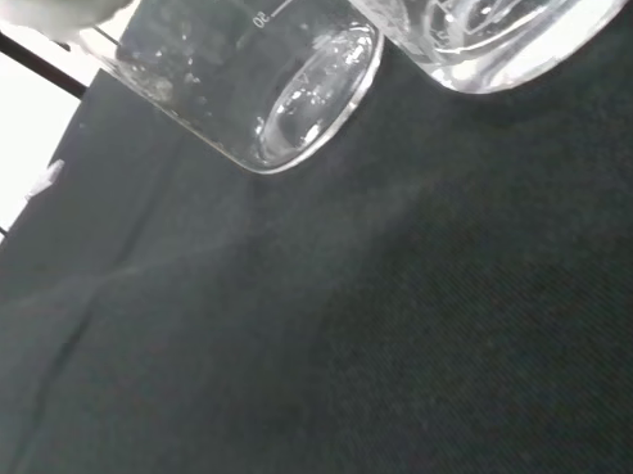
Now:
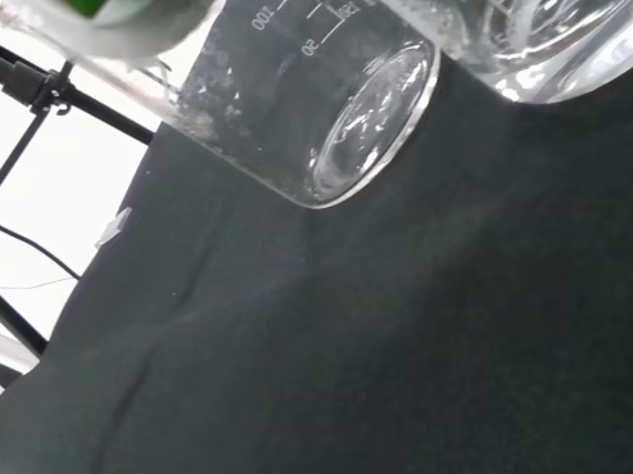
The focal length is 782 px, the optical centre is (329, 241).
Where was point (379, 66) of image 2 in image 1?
[325, 42]
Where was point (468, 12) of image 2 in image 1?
[414, 9]
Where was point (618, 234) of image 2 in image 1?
[530, 211]
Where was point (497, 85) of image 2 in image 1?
[434, 73]
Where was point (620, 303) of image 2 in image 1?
[528, 269]
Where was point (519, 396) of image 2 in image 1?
[442, 343]
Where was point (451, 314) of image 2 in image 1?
[386, 273]
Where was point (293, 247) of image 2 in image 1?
[239, 208]
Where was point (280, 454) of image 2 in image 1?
[227, 393]
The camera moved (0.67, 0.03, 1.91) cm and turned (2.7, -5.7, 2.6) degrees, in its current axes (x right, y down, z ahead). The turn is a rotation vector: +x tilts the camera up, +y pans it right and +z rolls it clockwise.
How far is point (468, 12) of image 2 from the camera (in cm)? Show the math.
Match in image 1: (414, 9)
Lens distortion: small
With the camera's turn undone = (414, 9) rotated by (-2.7, 5.7, -2.6) degrees = (482, 40)
Disparity in y = 40 - 12 = 28 px
Pixels from centre = 40 - 241 = -201 px
Depth = (focal length × move down - pixels from centre × move ahead) / disparity = (782 × 0.03 - (-201) × 1.91) / 28 = (23.46 - (-383.91)) / 28 = 407.37 / 28 = 14.5 cm
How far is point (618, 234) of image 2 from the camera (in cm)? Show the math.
Match in image 1: (530, 211)
Lens distortion: small
With the camera's turn undone = (530, 211) rotated by (-2.7, 5.7, -2.6) degrees = (614, 236)
Disparity in x = 614 - 618 = -4 px, too small to triangulate
Estimated depth ≈ 12.0 cm
